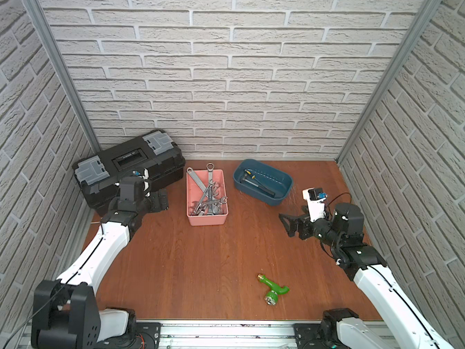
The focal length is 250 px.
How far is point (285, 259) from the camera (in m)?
0.91
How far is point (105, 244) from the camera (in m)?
0.53
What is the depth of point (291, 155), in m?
1.27
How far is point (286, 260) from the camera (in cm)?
91.3
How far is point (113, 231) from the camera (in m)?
0.56
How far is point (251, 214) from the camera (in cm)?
103.6
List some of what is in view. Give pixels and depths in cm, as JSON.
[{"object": "black yellow screwdriver", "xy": [247, 170], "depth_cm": 115.7}]
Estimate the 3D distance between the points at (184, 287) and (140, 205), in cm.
34.8
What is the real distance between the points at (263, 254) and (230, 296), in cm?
20.0
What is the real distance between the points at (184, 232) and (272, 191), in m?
0.43
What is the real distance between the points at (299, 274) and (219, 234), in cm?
32.1
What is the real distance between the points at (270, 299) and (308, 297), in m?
0.14
